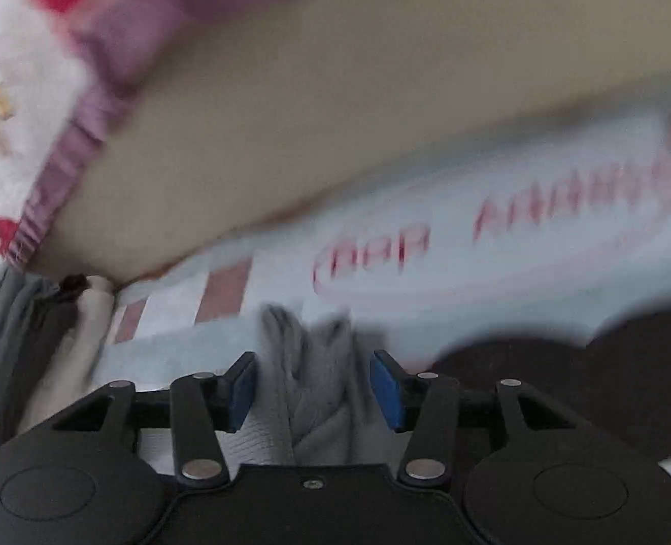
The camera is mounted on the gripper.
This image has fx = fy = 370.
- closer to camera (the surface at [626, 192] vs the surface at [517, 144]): the surface at [626, 192]
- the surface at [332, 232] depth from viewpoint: 31 centimetres
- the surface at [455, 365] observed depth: 19 centimetres
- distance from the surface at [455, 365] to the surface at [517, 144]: 17 centimetres
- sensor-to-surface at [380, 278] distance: 25 centimetres
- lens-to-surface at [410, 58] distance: 22 centimetres
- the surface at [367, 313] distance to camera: 24 centimetres
